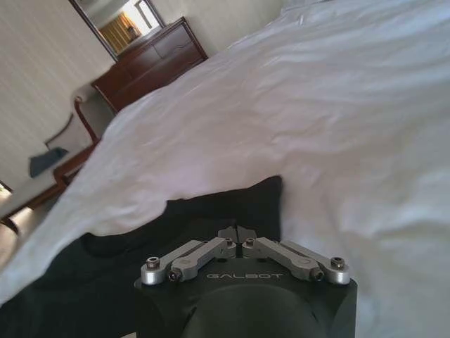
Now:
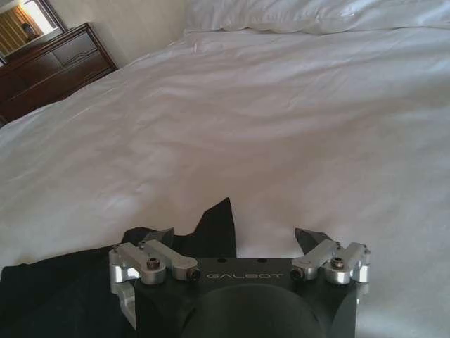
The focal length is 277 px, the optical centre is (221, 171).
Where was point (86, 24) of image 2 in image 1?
[183, 18]
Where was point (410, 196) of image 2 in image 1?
out of view
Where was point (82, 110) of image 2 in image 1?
[193, 88]
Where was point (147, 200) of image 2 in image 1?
[286, 149]
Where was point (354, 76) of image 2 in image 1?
out of view
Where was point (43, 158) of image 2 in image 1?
[167, 127]
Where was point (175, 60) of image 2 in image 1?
[282, 34]
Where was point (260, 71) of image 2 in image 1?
[396, 24]
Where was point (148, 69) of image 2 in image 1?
[252, 46]
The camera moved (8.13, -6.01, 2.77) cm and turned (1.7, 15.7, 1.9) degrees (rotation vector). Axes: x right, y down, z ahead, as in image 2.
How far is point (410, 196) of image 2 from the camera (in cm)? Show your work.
Same point in image 1: out of view, so can't triangulate
Estimated depth ~ 19.9 cm
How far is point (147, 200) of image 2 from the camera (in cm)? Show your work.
Same point in image 1: (286, 149)
Lens distortion: small
Without the rotation = (286, 149) rotated by (-1.7, -15.7, -1.9) degrees = (208, 157)
Shift in x = 208 - 147 = 61 px
Pixels from centre = 208 - 221 = -13 px
Depth = (focal length * move right - pixels from centre * move ahead) / shift = (277 * 8.13 - (-13) * 2.77) / 61 = (2252.01 - (-36.01)) / 61 = 2288.02 / 61 = 37.5 cm
